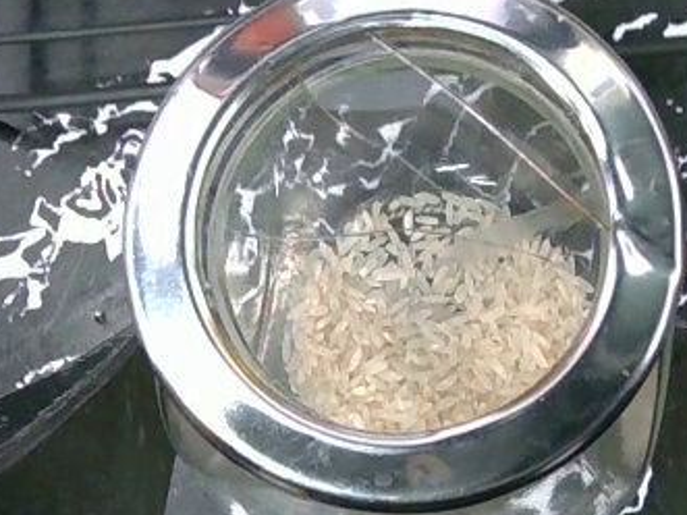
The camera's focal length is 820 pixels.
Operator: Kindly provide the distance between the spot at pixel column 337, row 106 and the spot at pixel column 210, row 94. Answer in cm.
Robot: 2.1cm
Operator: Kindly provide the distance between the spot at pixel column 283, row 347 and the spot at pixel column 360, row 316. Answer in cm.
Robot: 1.3cm
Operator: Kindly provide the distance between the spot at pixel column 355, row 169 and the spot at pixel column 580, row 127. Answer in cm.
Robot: 3.7cm
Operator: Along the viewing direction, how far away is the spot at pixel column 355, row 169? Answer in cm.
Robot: 13.5cm
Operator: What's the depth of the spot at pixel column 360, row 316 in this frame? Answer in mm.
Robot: 125mm
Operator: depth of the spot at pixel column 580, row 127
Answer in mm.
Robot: 120mm
